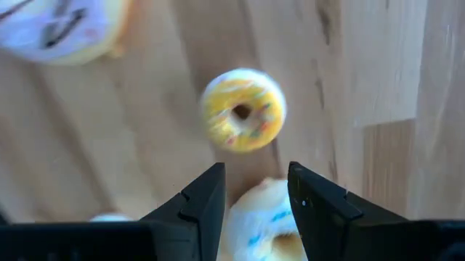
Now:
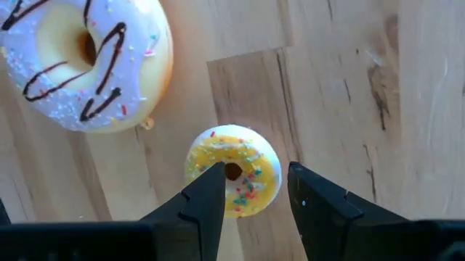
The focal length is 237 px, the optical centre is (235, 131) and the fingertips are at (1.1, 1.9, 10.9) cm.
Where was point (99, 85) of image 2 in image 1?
[60, 8]
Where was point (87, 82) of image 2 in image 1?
[45, 4]
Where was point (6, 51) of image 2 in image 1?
out of view
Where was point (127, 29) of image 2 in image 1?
out of view
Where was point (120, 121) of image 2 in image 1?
[87, 47]
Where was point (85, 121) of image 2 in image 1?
[48, 49]
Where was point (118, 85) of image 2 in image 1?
[83, 7]
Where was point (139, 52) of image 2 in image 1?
out of view
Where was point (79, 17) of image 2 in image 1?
out of view
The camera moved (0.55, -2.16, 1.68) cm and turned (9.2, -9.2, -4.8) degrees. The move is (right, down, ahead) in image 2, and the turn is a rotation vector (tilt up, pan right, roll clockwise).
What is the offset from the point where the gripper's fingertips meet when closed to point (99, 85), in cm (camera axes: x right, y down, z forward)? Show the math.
Match in image 1: (60, 8)
Lens distortion: small
With the camera's turn undone = (60, 8) rotated by (-9.2, 9.2, 4.8) degrees = (129, 51)
Disparity in y = 51 - 85 = -34 px
Pixels from centre = 51 - 131 = -80 px
Depth = (focal length * move down - pixels from centre * move ahead) / disparity = (237 * (-2.16) - (-80) * 1.68) / (-34) = (-511.92 - (-134.4)) / (-34) = -377.52 / (-34) = 11.1 cm
Right of the camera = (x - centre x) * depth / focal length = (99 - 235) * 11.1 / 237 = -6.4 cm
Down from the camera = (y - centre y) * depth / focal length = (85 - 131) * 11.1 / 237 = -2.2 cm
From the fingertips = (right, down, depth) - fingertips = (-6.4, -2.2, 11.1) - (1.1, 1.9, 10.9) = (-7.5, -4.1, 0.2) cm
Between the fingers? no
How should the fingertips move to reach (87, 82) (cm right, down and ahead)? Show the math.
Match in image 1: (45, 4)
Lens distortion: small
With the camera's turn undone = (45, 4) rotated by (-9.2, 9.2, 4.8) degrees = (118, 48)
Disparity in y = 48 - 82 = -34 px
Pixels from centre = 48 - 131 = -83 px
Depth = (focal length * move down - pixels from centre * move ahead) / disparity = (237 * (-2.16) - (-83) * 1.68) / (-34) = (-511.92 - (-139.44)) / (-34) = -372.48 / (-34) = 11.0 cm
Right of the camera = (x - centre x) * depth / focal length = (87 - 235) * 11.0 / 237 = -6.9 cm
Down from the camera = (y - centre y) * depth / focal length = (82 - 131) * 11.0 / 237 = -2.3 cm
From the fingertips = (right, down, depth) - fingertips = (-6.9, -2.3, 11.0) - (1.1, 1.9, 10.9) = (-8.0, -4.2, 0.1) cm
Between the fingers? no
